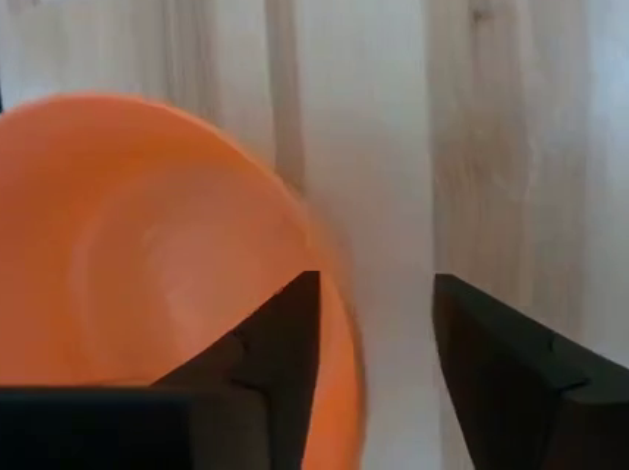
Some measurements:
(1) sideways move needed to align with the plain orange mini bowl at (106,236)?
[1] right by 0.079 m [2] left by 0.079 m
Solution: 2
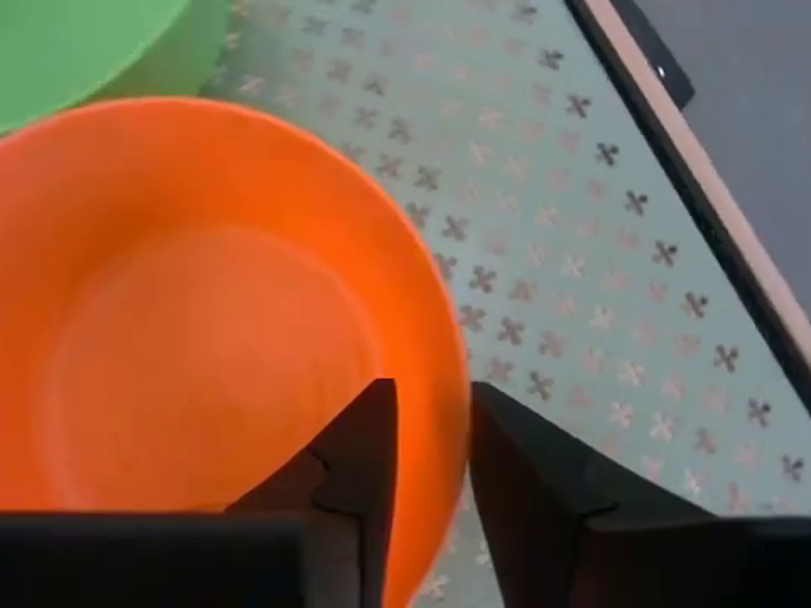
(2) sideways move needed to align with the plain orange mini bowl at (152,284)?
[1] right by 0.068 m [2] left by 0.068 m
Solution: 2
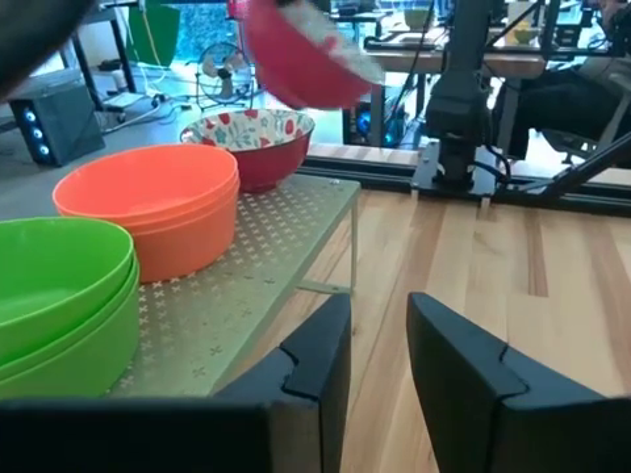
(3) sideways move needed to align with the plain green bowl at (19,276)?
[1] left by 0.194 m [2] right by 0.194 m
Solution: 1
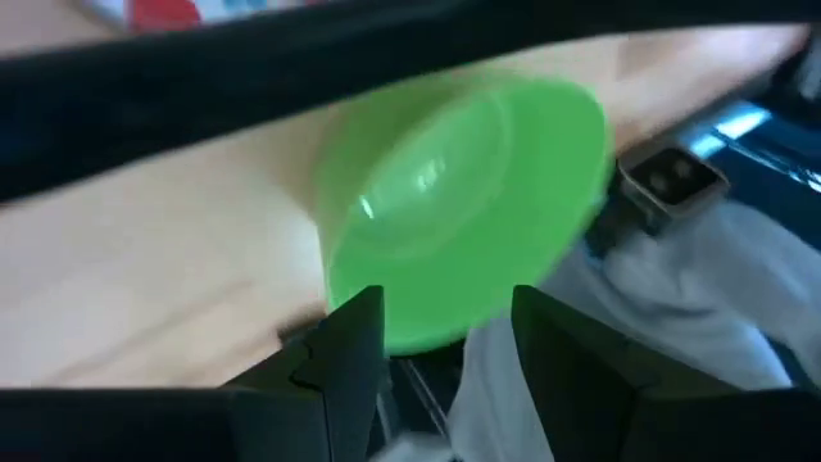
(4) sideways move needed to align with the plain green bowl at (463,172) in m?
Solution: right by 0.014 m
